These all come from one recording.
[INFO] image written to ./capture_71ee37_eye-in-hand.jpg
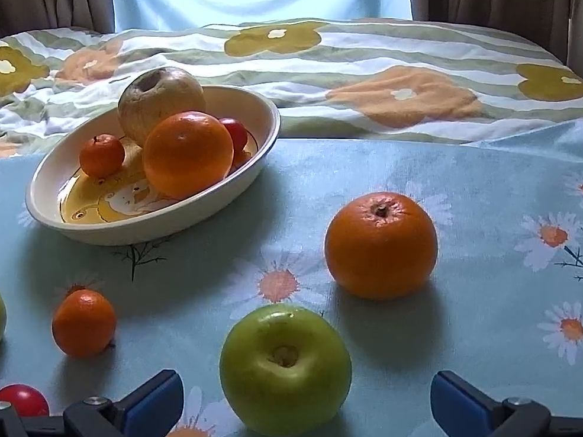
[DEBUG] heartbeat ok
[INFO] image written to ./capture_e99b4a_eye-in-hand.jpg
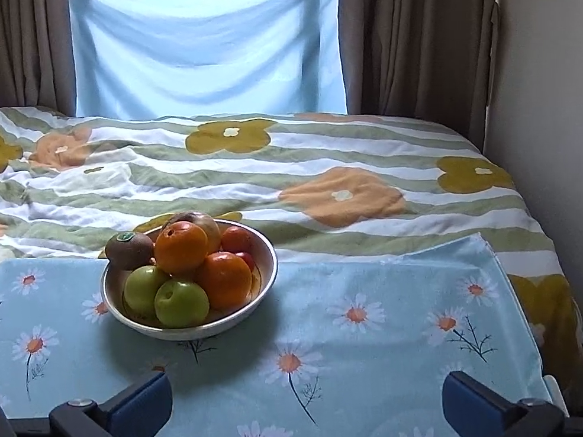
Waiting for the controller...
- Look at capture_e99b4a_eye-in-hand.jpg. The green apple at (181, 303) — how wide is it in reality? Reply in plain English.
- The real-world width of the green apple at (181, 303) is close to 5.3 cm.
